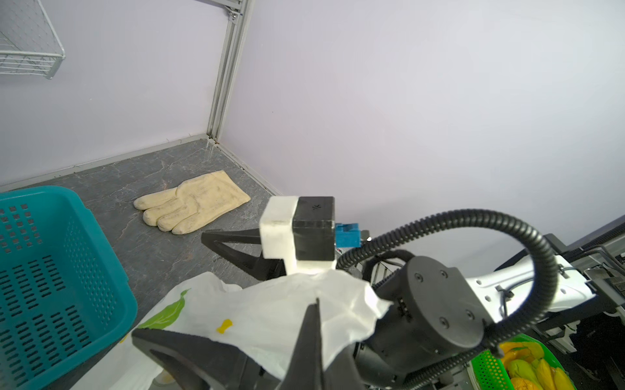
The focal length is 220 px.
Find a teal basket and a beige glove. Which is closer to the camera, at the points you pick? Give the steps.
Teal basket: pixel (68, 304), depth ≈ 34.3 cm
Beige glove: pixel (181, 209), depth ≈ 53.1 cm
Comparison: 34.3 < 53.1
Closer: teal basket
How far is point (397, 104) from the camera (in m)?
0.557
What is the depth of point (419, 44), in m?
0.497
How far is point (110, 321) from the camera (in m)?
0.320
